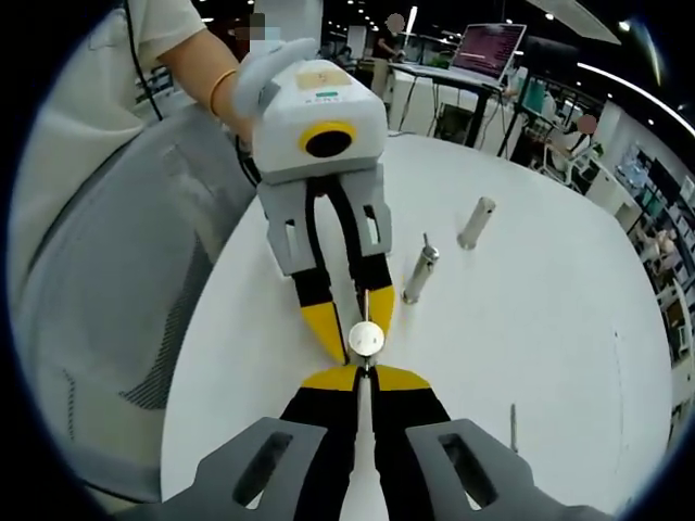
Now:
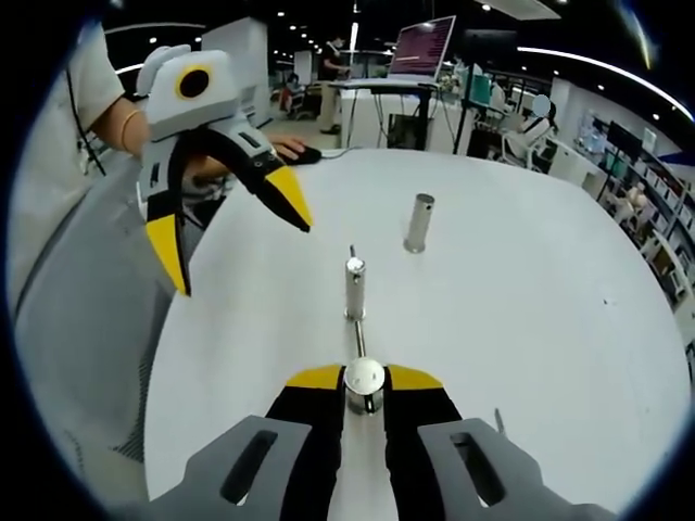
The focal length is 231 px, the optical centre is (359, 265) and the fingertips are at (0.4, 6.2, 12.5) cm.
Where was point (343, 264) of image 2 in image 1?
[418, 249]
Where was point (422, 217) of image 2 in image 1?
[481, 218]
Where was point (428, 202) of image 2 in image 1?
[490, 206]
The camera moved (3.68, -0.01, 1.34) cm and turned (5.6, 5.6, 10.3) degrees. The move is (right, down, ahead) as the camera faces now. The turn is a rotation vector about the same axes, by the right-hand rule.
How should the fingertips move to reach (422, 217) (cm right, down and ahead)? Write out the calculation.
In image 1: (481, 218)
Lens distortion: too large to triangulate
Depth by eye ≈ 21.9 cm
Right of the camera ≈ 6.2 cm
Down from the camera ≈ -4.7 cm
From the fingertips = (right, down, depth) − fingertips = (6.2, -4.7, 21.9) − (0.4, 6.2, 12.5) = (5.8, -10.9, 9.4) cm
Would the fingertips close on that exact spot? no
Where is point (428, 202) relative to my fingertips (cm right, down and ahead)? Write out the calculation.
In image 1: (490, 206)
Lens distortion: too large to triangulate
Depth by eye ≈ 20.8 cm
Right of the camera ≈ 6.6 cm
Down from the camera ≈ -6.0 cm
From the fingertips = (right, down, depth) − fingertips = (6.6, -6.0, 20.8) − (0.4, 6.2, 12.5) = (6.2, -12.2, 8.3) cm
Would the fingertips close on that exact spot? no
